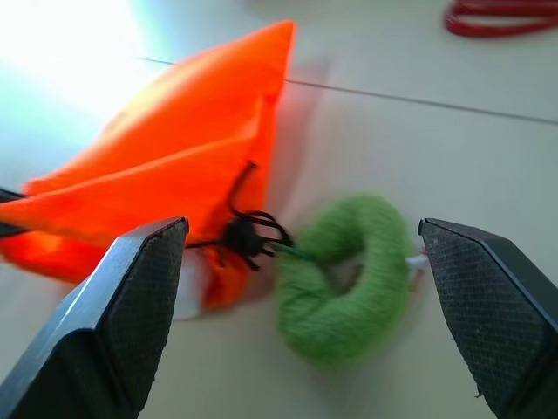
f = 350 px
**Question:** Is it more than 4 in from the camera to the spot at pixel (x=158, y=302)?
**Answer:** No

**Question:** Nearer to camera: the spot at pixel (x=296, y=296), or the spot at pixel (x=139, y=258)?
**Answer:** The spot at pixel (x=139, y=258)

**Question:** Camera distance of the spot at pixel (x=261, y=123) (inches)?
**Answer:** 7.7 in

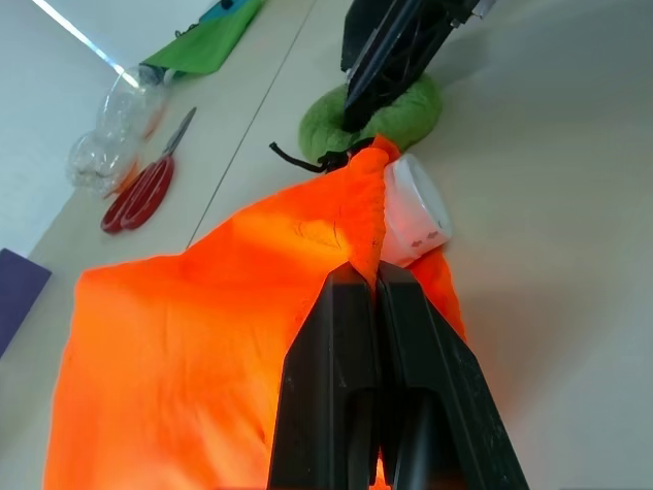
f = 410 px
**Question:** Is it more than 10 in from the camera to the spot at pixel (x=422, y=120)?
**Answer:** No

**Question:** Nearer to camera: the spot at pixel (x=466, y=220), or the spot at pixel (x=377, y=267)?
**Answer:** The spot at pixel (x=377, y=267)

**Question:** Camera distance of the spot at pixel (x=439, y=278) (inches)?
**Answer:** 5.5 in

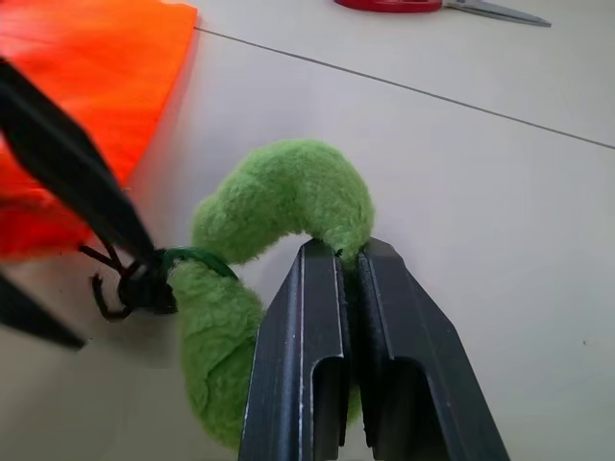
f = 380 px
**Question:** Is it more than 8 in from the camera to the spot at pixel (x=16, y=423)?
**Answer:** No

**Question:** Nearer to camera: the spot at pixel (x=346, y=280), or the spot at pixel (x=331, y=60)?
**Answer:** The spot at pixel (x=346, y=280)

**Question:** Camera distance of the spot at pixel (x=305, y=117) (inches)?
**Answer:** 7.7 in

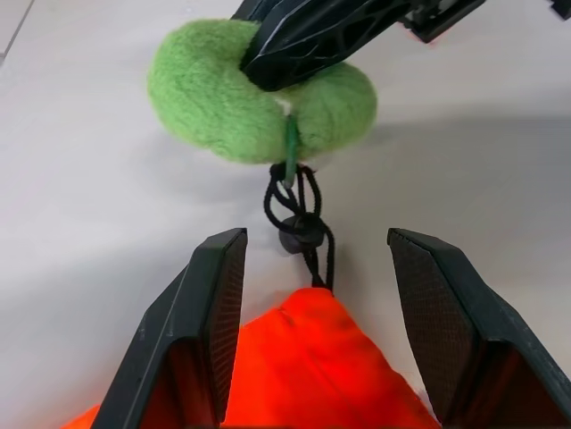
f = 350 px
**Question:** Is it more than 8.9 in from the camera to the spot at pixel (x=68, y=367)?
**Answer:** No

**Question:** Nearer to camera: the spot at pixel (x=164, y=172), or the spot at pixel (x=322, y=281)?
**Answer:** The spot at pixel (x=322, y=281)

**Question:** Camera distance of the spot at pixel (x=275, y=62) (inches)?
**Answer:** 4.3 in

